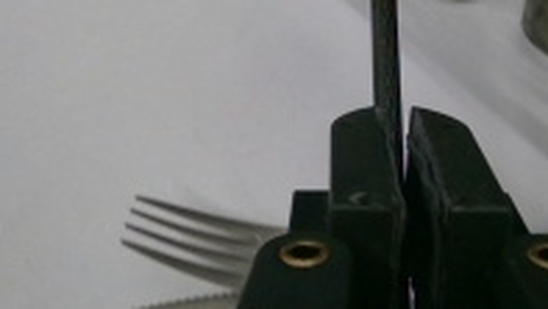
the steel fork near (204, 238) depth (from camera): 20.7 centimeters
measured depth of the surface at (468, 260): 7.2 centimeters
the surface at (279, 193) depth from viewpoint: 20.9 centimeters
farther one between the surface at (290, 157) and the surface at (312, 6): the surface at (312, 6)
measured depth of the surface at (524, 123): 19.8 centimeters
